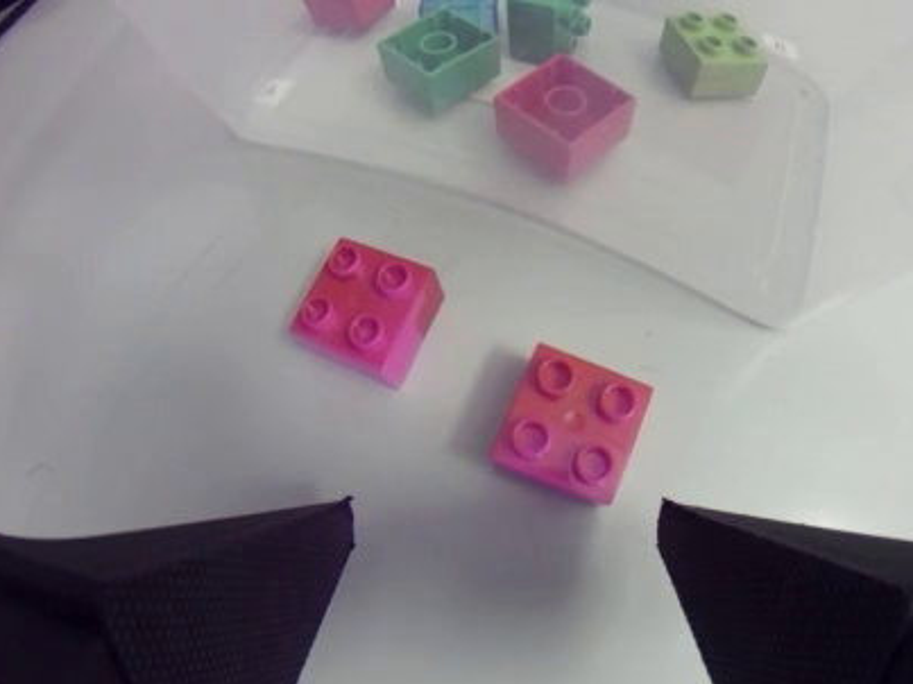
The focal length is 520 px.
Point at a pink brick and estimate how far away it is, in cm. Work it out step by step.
Position in the image: (581, 406)
Edges: (548, 483), (596, 365)
Apparent size = sqrt((596 - 548)**2 + (483 - 365)**2) = 127 px
Physical size ~ 3.1 cm
Distance from the camera = focal length * physical size / apparent size = 520 * 3.1 / 127 = 12.7 cm
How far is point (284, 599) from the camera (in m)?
0.073
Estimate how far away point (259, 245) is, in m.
0.161
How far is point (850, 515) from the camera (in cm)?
13.2
